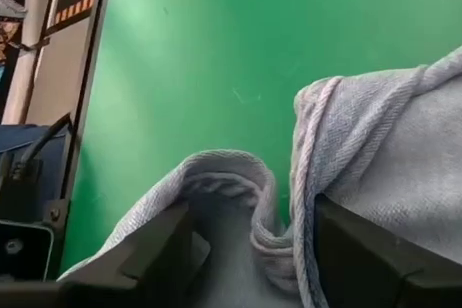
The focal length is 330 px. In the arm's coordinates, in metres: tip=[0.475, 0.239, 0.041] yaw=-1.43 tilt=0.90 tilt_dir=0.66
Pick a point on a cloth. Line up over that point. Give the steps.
Cloth: pixel (414, 146)
Going straight down, the gripper lands at: (281, 228)
Gap right in the image: about 0.053 m
Gap up in the image: about 0.017 m
Image right, in the arm's axes = (cos(yaw), sin(yaw)) = (cos(-1.43), sin(-1.43)) = (0.140, -0.990)
Image up, in the arm's axes = (-sin(yaw), cos(yaw)) = (0.990, 0.140)
Move = gap right * image right + gap up * image up = 0.053 * (0.140, -0.990) + 0.017 * (0.990, 0.140) = (0.024, -0.050) m
Target = tip + move = (0.475, 0.239) + (0.024, -0.050) = (0.499, 0.189) m
Distance to move = sqrt(0.024^2 + (-0.050)^2) = 0.055 m
Lined up to begin with (within 0.02 m)? 0.055 >= 0.02, so no
